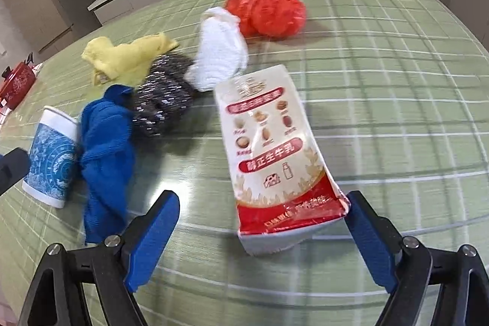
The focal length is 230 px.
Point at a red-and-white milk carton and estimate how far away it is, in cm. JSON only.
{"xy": [277, 151], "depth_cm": 11.1}
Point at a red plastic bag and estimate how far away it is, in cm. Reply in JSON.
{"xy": [266, 10], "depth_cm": 20.2}
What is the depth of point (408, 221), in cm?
10.2
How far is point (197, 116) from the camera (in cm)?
18.3
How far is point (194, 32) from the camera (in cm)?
27.9
